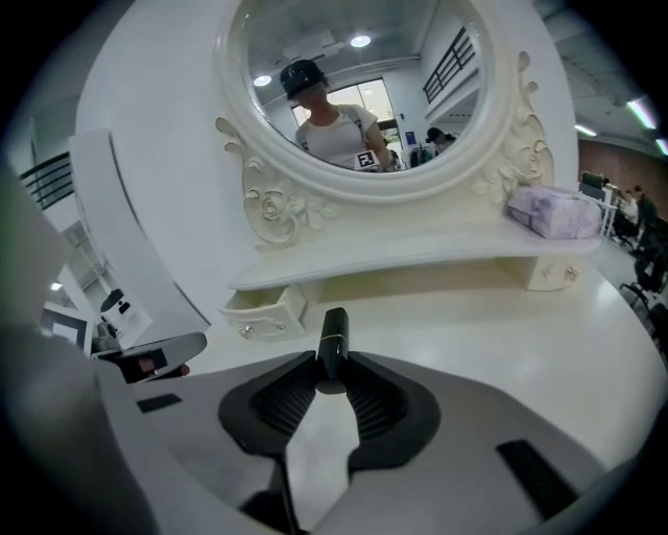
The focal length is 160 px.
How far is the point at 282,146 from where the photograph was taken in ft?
0.722

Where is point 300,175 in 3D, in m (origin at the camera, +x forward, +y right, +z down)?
(0.245, -0.059, -0.172)

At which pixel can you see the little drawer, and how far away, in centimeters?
(261, 311), 21.3 centimeters

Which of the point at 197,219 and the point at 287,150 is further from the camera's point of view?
the point at 197,219

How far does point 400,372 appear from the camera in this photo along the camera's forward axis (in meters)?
0.072

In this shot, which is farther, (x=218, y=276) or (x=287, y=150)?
(x=218, y=276)

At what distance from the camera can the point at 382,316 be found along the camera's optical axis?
9.27 inches

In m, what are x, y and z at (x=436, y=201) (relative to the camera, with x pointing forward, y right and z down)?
(0.227, 0.175, -0.124)

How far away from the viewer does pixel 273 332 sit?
232mm

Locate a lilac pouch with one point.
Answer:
[557, 213]

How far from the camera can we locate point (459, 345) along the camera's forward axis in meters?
0.156

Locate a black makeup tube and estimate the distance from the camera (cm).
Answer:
(334, 332), 11.9 cm

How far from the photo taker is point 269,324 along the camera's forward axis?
0.223 m

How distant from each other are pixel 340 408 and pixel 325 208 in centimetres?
31.0

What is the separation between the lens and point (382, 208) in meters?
0.260

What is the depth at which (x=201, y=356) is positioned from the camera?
26.0cm

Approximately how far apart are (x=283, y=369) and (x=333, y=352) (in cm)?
3.7

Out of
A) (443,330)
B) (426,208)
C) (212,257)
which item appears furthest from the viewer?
(212,257)

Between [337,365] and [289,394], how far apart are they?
38 millimetres

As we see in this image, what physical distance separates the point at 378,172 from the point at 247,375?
0.956ft
